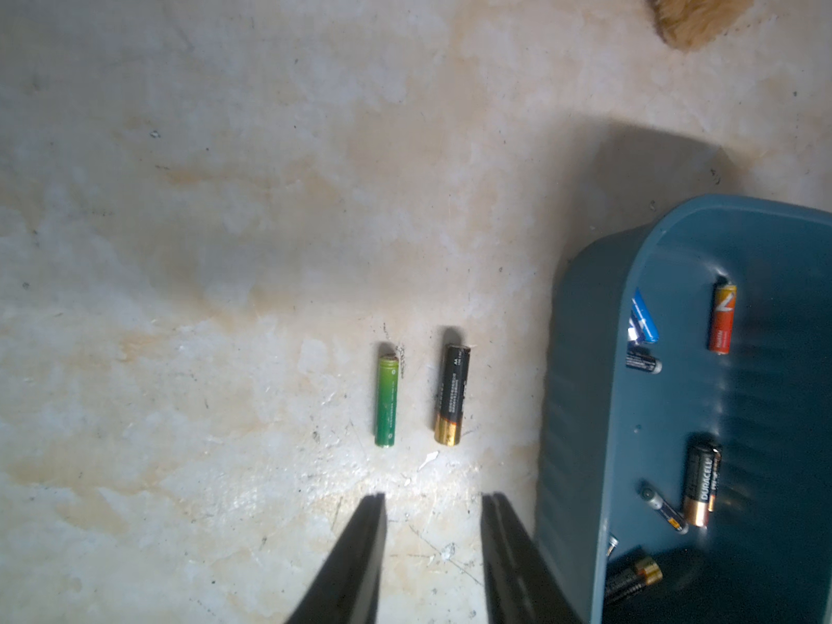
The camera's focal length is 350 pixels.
From the end effector fingertips to the teal storage box seen at 775,397 it is 246 millimetres.
Among the orange battery seen at 723,306 and the green battery seen at 387,362, the end effector's fingertips are closer to the green battery.
The axial distance from the jaws to the dark battery seen at 456,354 is 88 millimetres.
I need to move sideways to line up with the dark battery seen at 456,354, and the move is 7 millimetres to the right.
